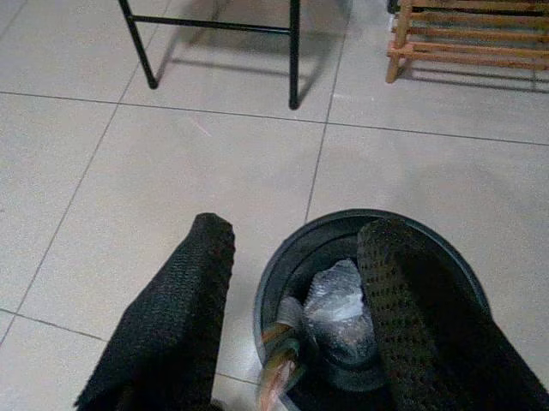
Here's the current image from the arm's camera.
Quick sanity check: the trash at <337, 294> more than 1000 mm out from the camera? No
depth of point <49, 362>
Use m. Approx. 0.701 m
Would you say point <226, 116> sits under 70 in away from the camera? Yes
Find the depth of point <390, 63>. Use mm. Approx. 769 mm
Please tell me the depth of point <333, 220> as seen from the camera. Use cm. Approx. 43.5 cm
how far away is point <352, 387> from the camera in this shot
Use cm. Approx. 55.4 cm
